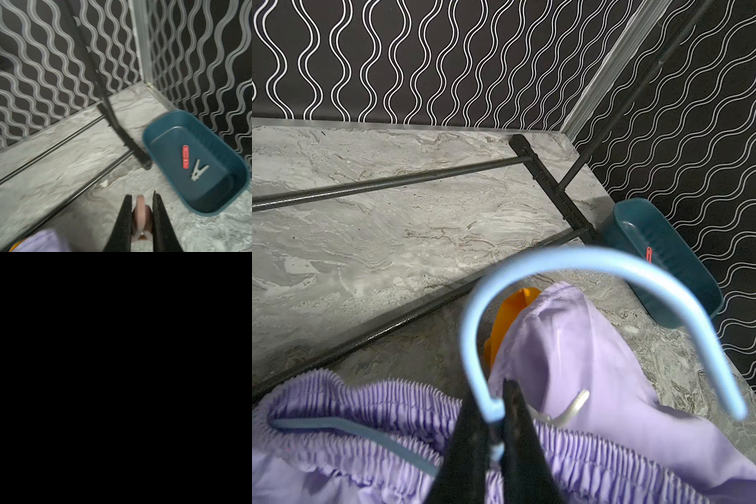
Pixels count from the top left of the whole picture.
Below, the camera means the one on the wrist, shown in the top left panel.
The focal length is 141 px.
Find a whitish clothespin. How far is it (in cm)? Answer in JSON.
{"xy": [199, 172], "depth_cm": 37.0}
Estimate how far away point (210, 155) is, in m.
0.39
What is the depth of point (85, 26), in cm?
49.5
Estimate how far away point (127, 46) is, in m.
0.61
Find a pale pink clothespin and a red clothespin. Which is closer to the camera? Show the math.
Pale pink clothespin: at (141, 209), depth ≈ 7.4 cm
Red clothespin: at (185, 157), depth ≈ 39.5 cm
Compare the depths: 7.4 < 39.5
Answer: pale pink clothespin
